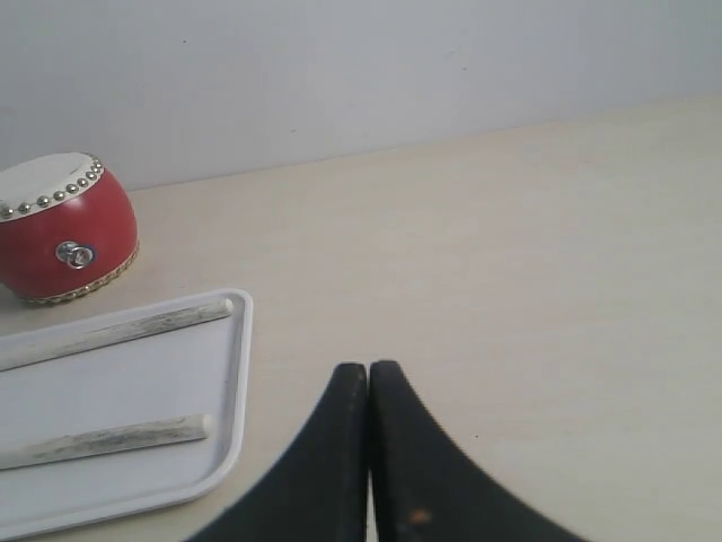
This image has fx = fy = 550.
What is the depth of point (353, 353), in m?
0.389
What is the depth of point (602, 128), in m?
0.610
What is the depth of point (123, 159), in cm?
68.9
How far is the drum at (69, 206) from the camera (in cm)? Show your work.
Real span ≈ 13.9 cm
Opposite edges: (69, 153), (69, 299)
Span in the image = 299 − 153 = 146 px
Distance from the camera = focal length × real span / span in the image = 550 × 13.9 / 146 = 52.4 cm
